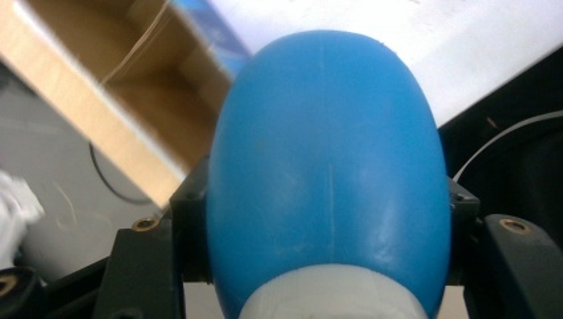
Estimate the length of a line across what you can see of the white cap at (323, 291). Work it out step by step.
True span ≈ 3.1 cm
Edges: (255, 291), (409, 291)
Apparent span = 409 - 255 = 154 px
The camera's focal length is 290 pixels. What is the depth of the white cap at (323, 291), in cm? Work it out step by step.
Distance from the camera = focal length · true span / apparent span = 290 · 3.1 / 154 = 5.8 cm
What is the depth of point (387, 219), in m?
0.06
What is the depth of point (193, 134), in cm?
32.8
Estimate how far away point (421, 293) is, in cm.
6.3
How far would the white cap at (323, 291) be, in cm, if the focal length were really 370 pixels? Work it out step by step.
Distance from the camera = focal length · true span / apparent span = 370 · 3.1 / 154 = 7.4 cm
